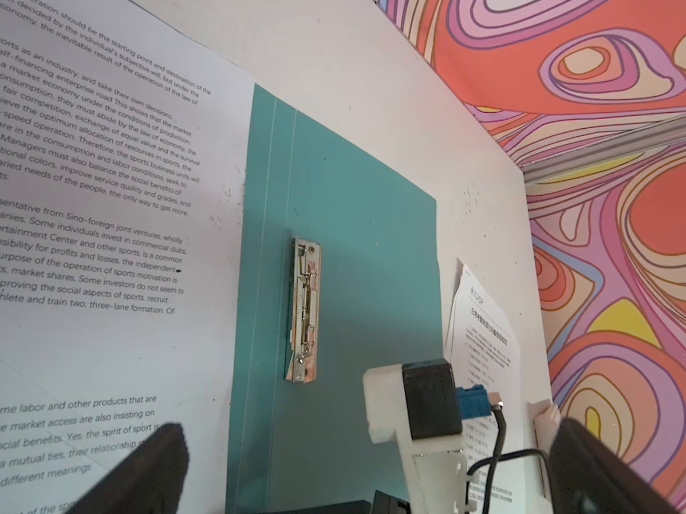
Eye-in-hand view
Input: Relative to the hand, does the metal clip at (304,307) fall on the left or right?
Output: Left.
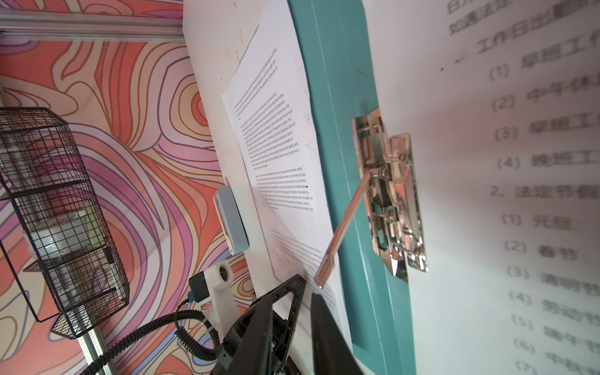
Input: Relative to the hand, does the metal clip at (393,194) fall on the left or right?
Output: Right.
